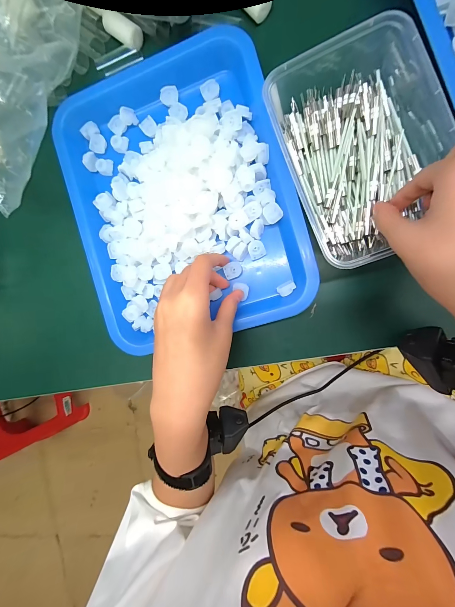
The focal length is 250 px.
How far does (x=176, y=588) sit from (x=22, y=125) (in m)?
0.481

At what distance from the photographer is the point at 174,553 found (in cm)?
22.8

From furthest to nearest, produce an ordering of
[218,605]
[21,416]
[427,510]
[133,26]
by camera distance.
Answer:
[21,416] > [133,26] > [427,510] > [218,605]

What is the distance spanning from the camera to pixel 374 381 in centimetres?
42.4

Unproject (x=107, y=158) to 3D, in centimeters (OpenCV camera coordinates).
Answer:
(-13.8, -16.7, 29.1)

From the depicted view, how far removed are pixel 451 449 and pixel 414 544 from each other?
128 mm

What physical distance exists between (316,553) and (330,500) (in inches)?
1.92

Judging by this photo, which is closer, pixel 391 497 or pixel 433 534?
pixel 433 534

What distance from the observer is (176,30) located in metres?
0.273

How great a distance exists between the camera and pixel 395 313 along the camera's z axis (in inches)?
9.36

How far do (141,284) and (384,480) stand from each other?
12.03 inches

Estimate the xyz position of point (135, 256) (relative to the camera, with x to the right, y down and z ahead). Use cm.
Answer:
(-10.0, -5.1, 27.4)

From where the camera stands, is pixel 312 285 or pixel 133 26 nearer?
pixel 312 285

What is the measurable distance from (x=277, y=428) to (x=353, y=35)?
1.465 ft

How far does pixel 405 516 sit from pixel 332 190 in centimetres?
27.2

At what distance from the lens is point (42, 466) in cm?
123.2

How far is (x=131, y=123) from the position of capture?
0.919 feet

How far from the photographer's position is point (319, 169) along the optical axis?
0.226 metres

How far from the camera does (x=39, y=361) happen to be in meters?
0.385

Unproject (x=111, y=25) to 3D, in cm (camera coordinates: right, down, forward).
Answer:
(-12.6, -30.1, 27.3)

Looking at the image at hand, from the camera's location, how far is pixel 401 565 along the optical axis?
17.1 cm

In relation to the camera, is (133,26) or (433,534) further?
(133,26)

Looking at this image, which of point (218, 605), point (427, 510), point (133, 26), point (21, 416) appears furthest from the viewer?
point (21, 416)
